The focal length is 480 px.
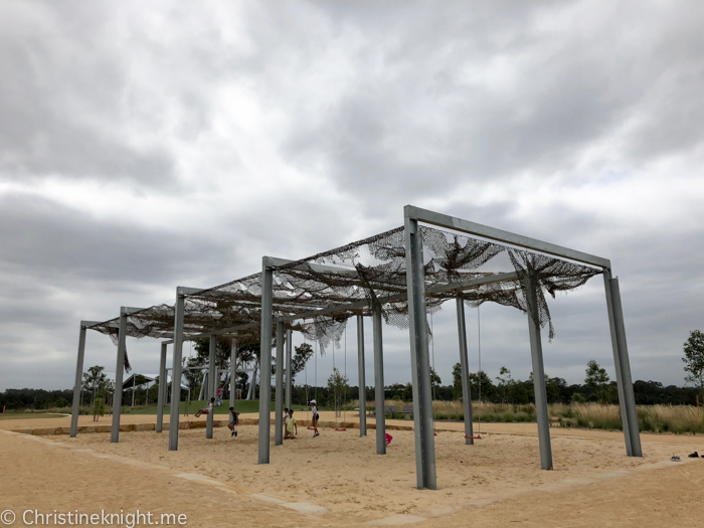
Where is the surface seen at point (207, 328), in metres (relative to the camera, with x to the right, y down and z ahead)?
(-5.03, 2.24, 16.80)

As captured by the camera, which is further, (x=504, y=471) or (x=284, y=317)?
(x=284, y=317)

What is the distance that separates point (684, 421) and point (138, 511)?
17441mm

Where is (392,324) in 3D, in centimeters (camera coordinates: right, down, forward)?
(89, 131, 1048)

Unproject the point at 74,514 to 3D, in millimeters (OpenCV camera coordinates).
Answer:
(-2964, 2679, 5156)

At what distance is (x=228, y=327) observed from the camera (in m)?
16.1

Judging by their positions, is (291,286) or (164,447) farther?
(164,447)

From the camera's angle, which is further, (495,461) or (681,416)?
(681,416)

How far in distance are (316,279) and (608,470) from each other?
21.0ft

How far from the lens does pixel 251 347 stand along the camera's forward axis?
148ft

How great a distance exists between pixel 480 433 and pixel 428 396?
10.0 m

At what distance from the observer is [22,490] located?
6.48 metres

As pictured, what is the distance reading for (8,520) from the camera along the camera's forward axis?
491 cm

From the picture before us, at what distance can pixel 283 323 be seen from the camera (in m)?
15.0

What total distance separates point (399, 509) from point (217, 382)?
35.2 metres

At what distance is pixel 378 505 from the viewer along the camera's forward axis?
590cm

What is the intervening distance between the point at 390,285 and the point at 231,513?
5.58 m

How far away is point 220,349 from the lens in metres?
48.3

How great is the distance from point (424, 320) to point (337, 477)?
315cm

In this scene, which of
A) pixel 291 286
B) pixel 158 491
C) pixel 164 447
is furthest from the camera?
pixel 164 447

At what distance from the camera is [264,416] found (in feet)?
32.5

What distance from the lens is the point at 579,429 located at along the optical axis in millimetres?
17906

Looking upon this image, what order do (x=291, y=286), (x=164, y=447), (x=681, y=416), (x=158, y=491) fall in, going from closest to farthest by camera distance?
(x=158, y=491) → (x=291, y=286) → (x=164, y=447) → (x=681, y=416)
